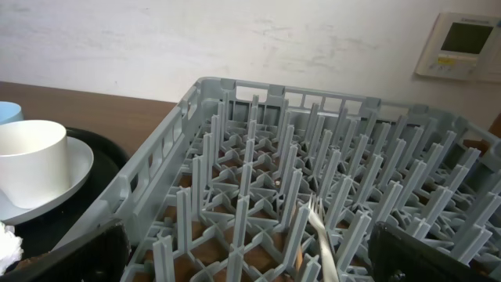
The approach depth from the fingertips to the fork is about 197mm.
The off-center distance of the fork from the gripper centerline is 87mm to the right.
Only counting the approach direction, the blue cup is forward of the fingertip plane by 217mm.
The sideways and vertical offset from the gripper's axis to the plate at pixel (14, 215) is 260mm to the left and 120mm down.
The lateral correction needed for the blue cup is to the left.
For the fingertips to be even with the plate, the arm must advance 146mm.
